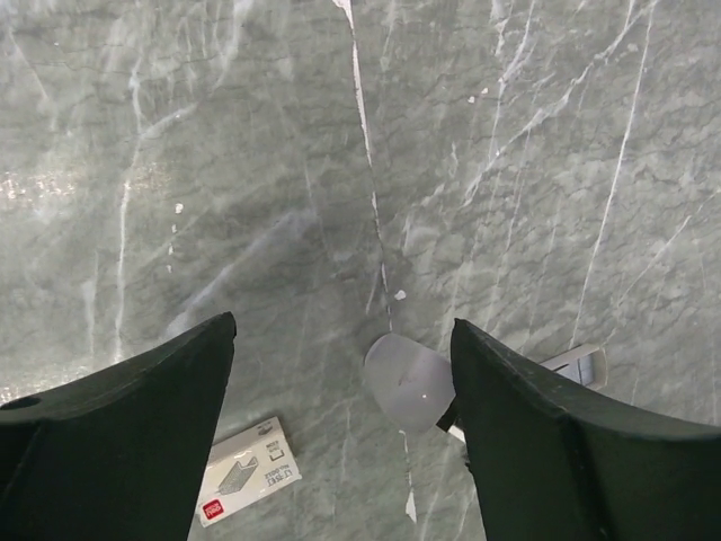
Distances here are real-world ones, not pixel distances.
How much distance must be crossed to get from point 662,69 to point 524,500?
0.341 m

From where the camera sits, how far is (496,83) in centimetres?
26.1

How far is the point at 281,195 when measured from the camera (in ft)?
0.747

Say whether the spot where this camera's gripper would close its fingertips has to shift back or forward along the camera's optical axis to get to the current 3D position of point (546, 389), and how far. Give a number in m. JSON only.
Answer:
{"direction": "back", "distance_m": 0.064}

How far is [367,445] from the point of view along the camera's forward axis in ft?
0.869

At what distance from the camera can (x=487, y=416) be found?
104mm

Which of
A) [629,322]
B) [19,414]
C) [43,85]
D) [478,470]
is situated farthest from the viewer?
[629,322]

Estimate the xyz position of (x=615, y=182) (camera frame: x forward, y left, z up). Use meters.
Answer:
(0.303, -0.178, 0.063)

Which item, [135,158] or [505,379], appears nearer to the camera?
[505,379]

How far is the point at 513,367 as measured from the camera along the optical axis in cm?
9.8

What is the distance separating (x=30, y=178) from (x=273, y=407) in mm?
158

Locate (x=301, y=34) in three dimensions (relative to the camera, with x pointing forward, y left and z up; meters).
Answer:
(0.220, 0.029, 0.120)

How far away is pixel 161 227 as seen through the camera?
0.211 metres

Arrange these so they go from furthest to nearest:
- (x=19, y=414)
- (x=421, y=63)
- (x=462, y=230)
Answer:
(x=462, y=230)
(x=421, y=63)
(x=19, y=414)

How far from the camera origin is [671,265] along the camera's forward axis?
334 millimetres

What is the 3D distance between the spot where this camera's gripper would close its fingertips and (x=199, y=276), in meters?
0.103

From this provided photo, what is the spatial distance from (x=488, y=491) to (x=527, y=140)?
0.753 feet

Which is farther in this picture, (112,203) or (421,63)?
(421,63)

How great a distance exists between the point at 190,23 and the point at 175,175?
0.070m

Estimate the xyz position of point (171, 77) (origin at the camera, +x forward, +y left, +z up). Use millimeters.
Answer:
(203, 87, 91)

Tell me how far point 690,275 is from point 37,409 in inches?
16.30

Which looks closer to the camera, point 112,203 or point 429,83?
point 112,203

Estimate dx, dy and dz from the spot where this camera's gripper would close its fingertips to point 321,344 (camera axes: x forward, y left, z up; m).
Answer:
(0.097, 0.015, -0.022)

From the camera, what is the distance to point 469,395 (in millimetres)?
121

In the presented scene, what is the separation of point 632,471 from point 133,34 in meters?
0.236

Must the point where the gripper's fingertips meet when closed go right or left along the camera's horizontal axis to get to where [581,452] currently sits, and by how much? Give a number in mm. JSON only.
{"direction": "right", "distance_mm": 37}

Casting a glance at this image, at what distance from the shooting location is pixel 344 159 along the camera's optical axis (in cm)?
23.6
